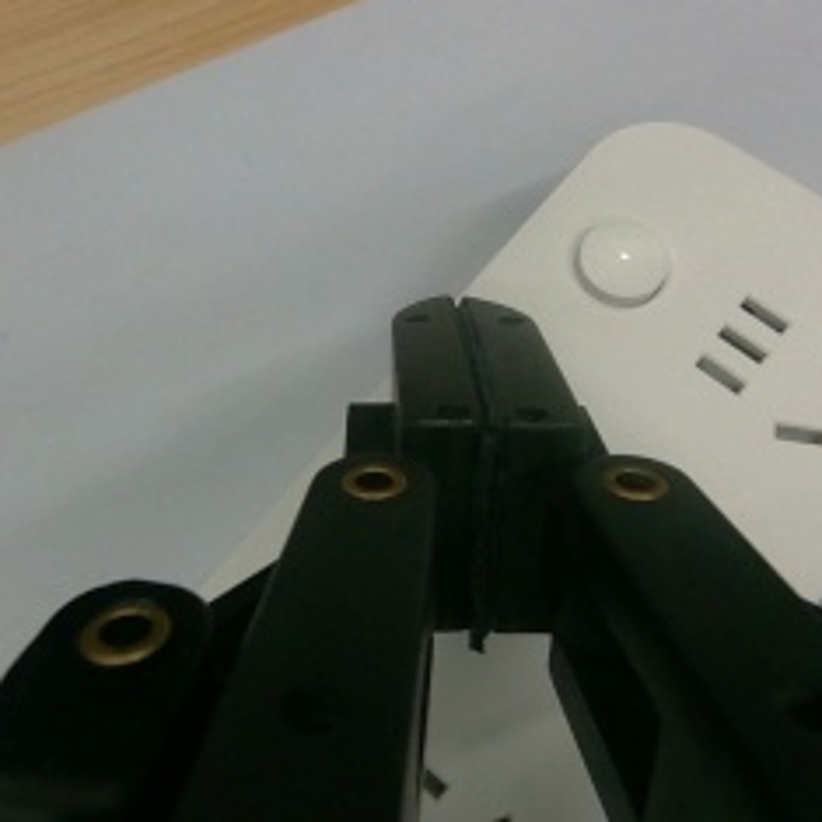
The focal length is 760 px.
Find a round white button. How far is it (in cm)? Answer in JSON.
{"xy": [620, 250], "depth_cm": 12.4}
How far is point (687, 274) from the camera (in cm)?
12.4
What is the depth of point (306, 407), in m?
0.149
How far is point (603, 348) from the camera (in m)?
0.120
